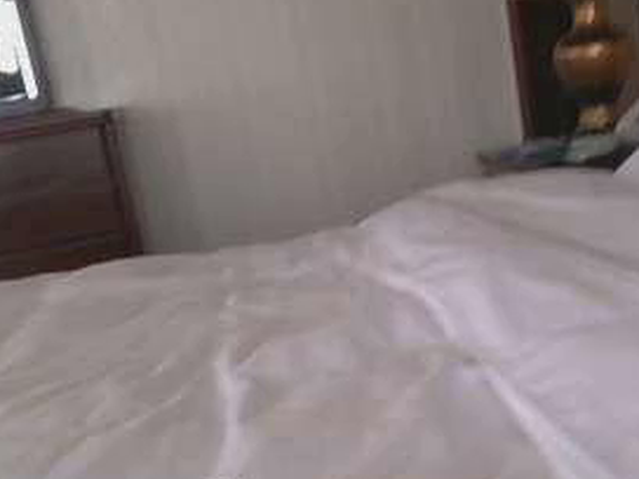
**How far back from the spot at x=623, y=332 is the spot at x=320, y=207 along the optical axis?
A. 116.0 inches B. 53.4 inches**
A

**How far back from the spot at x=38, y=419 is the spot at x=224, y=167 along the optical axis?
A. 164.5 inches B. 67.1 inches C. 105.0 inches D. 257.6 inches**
C

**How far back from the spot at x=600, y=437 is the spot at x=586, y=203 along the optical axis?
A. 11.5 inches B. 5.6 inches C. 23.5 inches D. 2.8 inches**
C

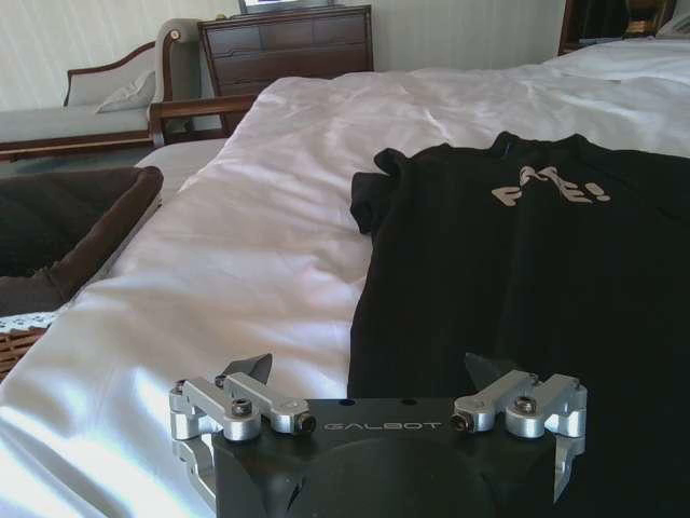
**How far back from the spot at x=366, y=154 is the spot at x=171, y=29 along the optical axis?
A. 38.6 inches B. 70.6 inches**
B

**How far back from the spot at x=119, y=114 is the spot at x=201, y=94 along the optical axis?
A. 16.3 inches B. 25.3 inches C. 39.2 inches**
A

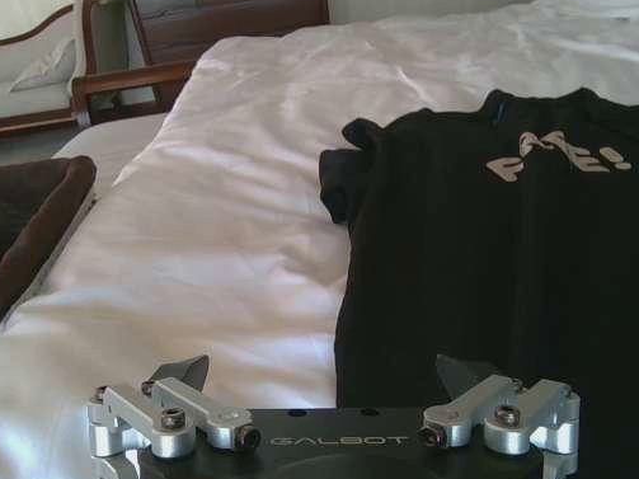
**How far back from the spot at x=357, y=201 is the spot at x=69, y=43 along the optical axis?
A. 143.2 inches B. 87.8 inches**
B

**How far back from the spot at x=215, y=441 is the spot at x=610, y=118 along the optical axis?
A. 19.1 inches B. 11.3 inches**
A

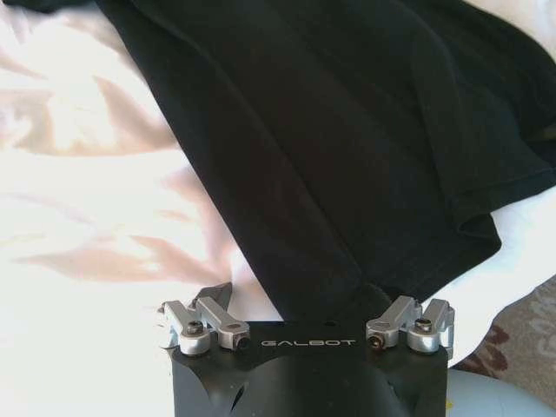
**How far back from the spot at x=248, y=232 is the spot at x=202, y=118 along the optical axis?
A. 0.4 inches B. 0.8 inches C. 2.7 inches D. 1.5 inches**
D

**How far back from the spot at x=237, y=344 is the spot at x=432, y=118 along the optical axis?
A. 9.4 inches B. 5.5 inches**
B

